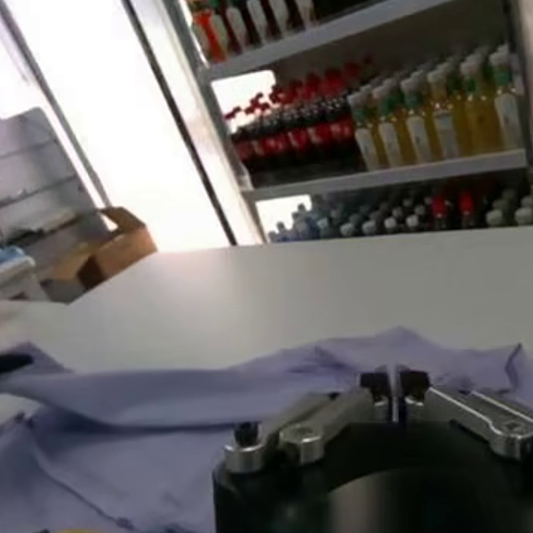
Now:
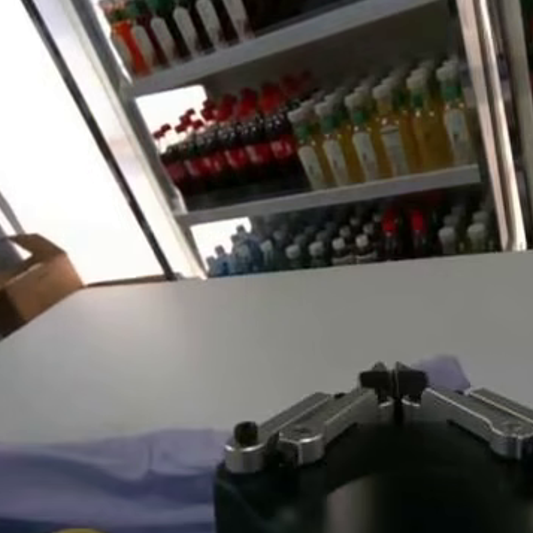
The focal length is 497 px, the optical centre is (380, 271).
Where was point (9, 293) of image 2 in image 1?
[97, 259]
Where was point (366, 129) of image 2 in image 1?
[420, 113]
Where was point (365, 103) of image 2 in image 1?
[419, 88]
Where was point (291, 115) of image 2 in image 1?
[350, 99]
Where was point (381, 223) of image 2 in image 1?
[432, 204]
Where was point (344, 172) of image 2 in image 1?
[397, 154]
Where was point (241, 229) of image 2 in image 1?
[301, 207]
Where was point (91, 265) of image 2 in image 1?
[166, 235]
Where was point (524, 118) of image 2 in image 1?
out of view
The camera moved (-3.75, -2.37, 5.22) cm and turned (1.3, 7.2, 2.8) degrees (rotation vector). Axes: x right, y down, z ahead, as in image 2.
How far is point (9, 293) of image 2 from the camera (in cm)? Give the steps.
Same point in image 1: (97, 259)
Lens distortion: small
Without the rotation = (97, 259) rotated by (-1.3, -7.2, -2.8) degrees = (7, 286)
Parallax in y = 286 − 293 = -7 px, too small to triangulate
Depth ≈ 241.4 cm
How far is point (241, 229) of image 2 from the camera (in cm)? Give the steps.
Same point in image 1: (301, 207)
Lens distortion: small
Without the rotation = (301, 207) rotated by (-1.3, -7.2, -2.8) degrees = (233, 222)
Parallax in x = 233 − 241 = -8 px, too small to triangulate
Depth ≈ 157.4 cm
